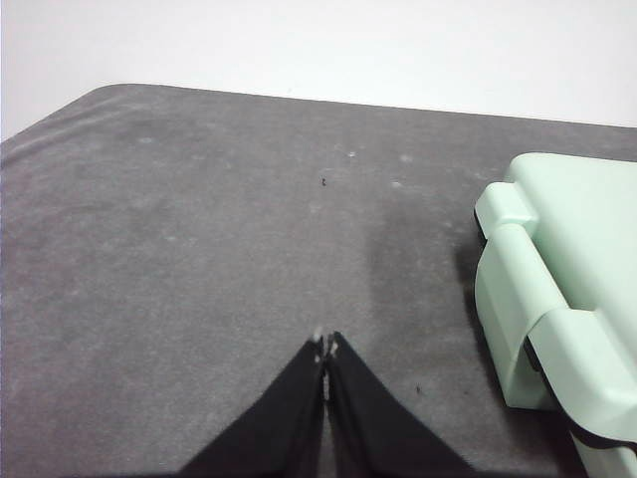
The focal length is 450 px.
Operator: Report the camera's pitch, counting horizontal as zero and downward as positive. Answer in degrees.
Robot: 34 degrees
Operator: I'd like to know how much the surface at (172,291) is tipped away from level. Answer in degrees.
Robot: 0 degrees
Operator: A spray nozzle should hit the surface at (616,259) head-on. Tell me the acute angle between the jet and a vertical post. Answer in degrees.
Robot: 5 degrees
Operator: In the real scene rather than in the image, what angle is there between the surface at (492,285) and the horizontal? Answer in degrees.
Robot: 88 degrees
